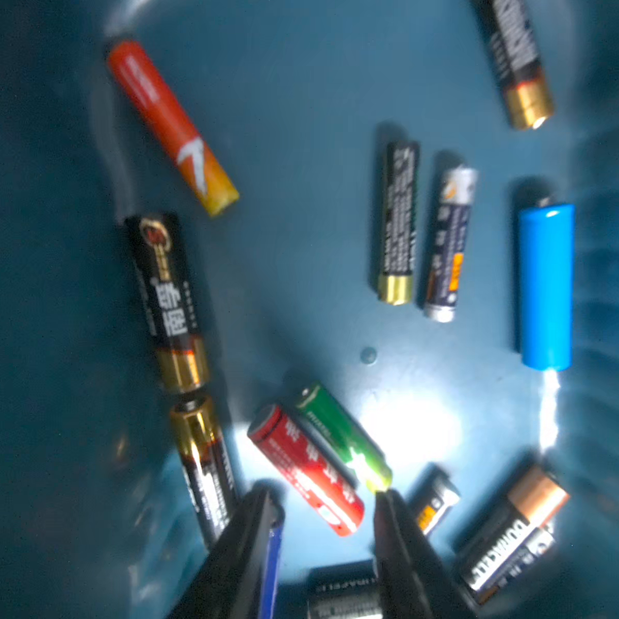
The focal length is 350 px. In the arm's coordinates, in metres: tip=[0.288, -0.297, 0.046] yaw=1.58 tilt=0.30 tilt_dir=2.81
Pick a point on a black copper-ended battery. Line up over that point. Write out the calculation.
Black copper-ended battery: pixel (152, 230)
Going straight down, the gripper lands at: (325, 467)
Offset right in the image ≈ -0.046 m
Offset up in the image ≈ 0.069 m
Image right, in the arm's axes = (cos(yaw), sin(yaw)) = (cos(1.58), sin(1.58)) = (-0.009, 1.000)
Image up, in the arm's axes = (-sin(yaw), cos(yaw)) = (-1.000, -0.009)
Move = offset right × image right + offset up × image up = -0.046 × (-0.009, 1.000) + 0.069 × (-1.000, -0.009) = (-0.069, -0.047) m
New position = tip + move = (0.288, -0.297) + (-0.069, -0.047) = (0.219, -0.344) m
Length of the move = √((-0.069)² + (-0.047)²) = 0.083 m
Lined up before the move (within 0.02 m)? 0.083 ≥ 0.02, so no
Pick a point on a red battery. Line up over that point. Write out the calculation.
Red battery: pixel (296, 456)
Going straight down, the gripper lands at: (325, 467)
Offset right in the image ≈ -0.009 m
Offset up in the image ≈ 0.005 m
Image right, in the arm's axes = (cos(yaw), sin(yaw)) = (cos(1.58), sin(1.58)) = (-0.009, 1.000)
Image up, in the arm's axes = (-sin(yaw), cos(yaw)) = (-1.000, -0.009)
Move = offset right × image right + offset up × image up = -0.009 × (-0.009, 1.000) + 0.005 × (-1.000, -0.009) = (-0.005, -0.009) m
New position = tip + move = (0.288, -0.297) + (-0.005, -0.009) = (0.283, -0.306) m
Length of the move = √((-0.005)² + (-0.009)²) = 0.010 m
Lined up before the move (within 0.02 m)? 0.010 < 0.02, so yes
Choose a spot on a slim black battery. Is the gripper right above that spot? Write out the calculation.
Slim black battery: pixel (403, 151)
Going straight down, the gripper lands at: (325, 467)
Offset right in the image ≈ 0.023 m
Offset up in the image ≈ 0.090 m
Image right, in the arm's axes = (cos(yaw), sin(yaw)) = (cos(1.58), sin(1.58)) = (-0.009, 1.000)
Image up, in the arm's axes = (-sin(yaw), cos(yaw)) = (-1.000, -0.009)
Move = offset right × image right + offset up × image up = 0.023 × (-0.009, 1.000) + 0.090 × (-1.000, -0.009) = (-0.090, 0.022) m
New position = tip + move = (0.288, -0.297) + (-0.090, 0.022) = (0.198, -0.275) m
Length of the move = √((-0.090)² + 0.022²) = 0.093 m
Lined up (within 0.02 m)? 0.093 ≥ 0.02, so no
